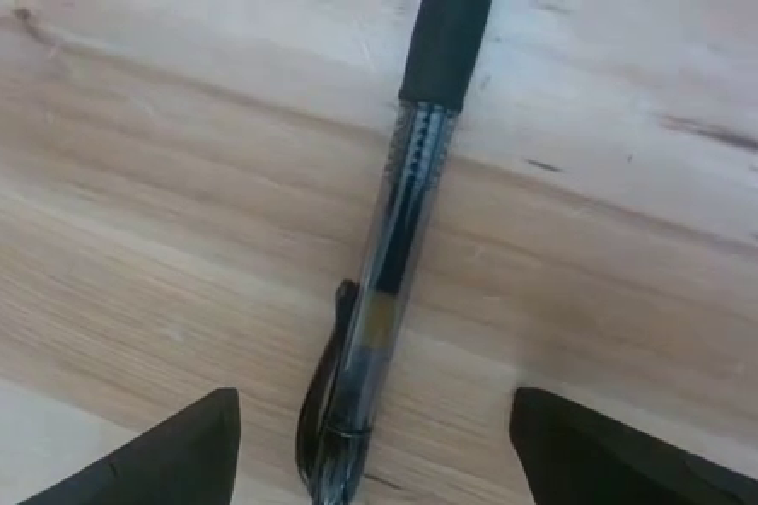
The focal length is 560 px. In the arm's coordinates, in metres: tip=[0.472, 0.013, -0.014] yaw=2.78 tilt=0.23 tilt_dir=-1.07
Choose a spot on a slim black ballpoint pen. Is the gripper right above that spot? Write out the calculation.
Slim black ballpoint pen: at (349, 377)
Going straight down, the gripper lands at: (379, 403)
Offset right in the image ≈ -0.005 m
Offset up in the image ≈ 0.008 m
Image right, in the arm's axes = (cos(yaw), sin(yaw)) = (cos(2.78), sin(2.78)) = (-0.935, 0.354)
Image up, in the arm's axes = (-sin(yaw), cos(yaw)) = (-0.354, -0.935)
Move = offset right · image right + offset up · image up = -0.005 · (-0.935, 0.354) + 0.008 · (-0.354, -0.935) = (0.002, -0.009) m
New position = tip + move = (0.472, 0.013) + (0.002, -0.009) = (0.474, 0.004) m
Length of the move = √(0.002² + (-0.009)²) = 0.009 m
Lined up (within 0.02 m)? 0.009 < 0.02, so yes
